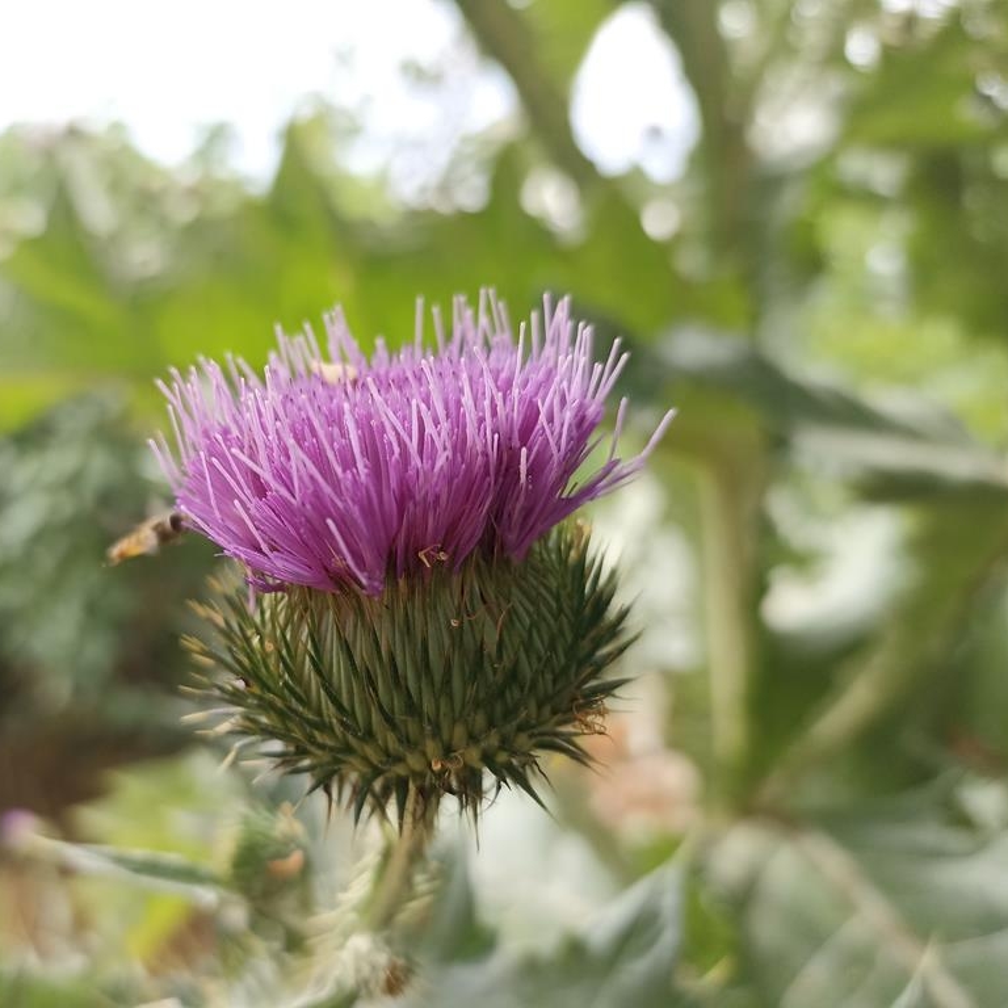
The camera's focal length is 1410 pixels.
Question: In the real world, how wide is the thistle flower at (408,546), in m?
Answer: Roughly 0.04 metres.

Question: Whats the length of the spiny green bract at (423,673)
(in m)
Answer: Roughly 0.04 metres.

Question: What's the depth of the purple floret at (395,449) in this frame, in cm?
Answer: Roughly 11 centimetres.

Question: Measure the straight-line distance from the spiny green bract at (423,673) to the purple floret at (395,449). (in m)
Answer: Roughly 0.02 metres.

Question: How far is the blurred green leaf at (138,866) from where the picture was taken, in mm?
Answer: Roughly 116 millimetres.

